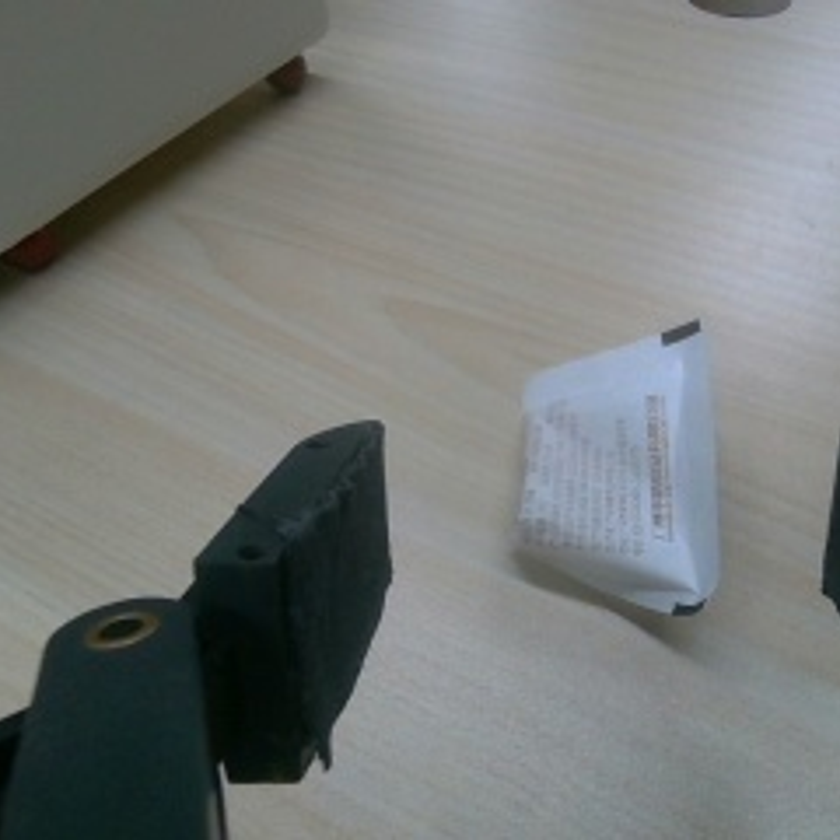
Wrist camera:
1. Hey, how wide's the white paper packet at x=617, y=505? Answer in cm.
4.2
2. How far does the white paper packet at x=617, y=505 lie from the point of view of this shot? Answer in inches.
6.4
